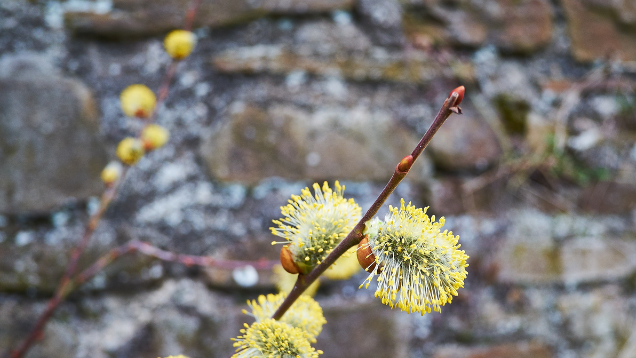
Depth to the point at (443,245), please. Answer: I'd estimate 176 mm.
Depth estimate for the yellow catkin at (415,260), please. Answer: Roughly 177 mm.
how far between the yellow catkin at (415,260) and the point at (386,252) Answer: Best guess: 9 mm.
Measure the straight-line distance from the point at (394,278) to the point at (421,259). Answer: Looks like 10 mm.
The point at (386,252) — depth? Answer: Its depth is about 174 mm.
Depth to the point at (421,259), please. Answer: Depth: 177 mm.
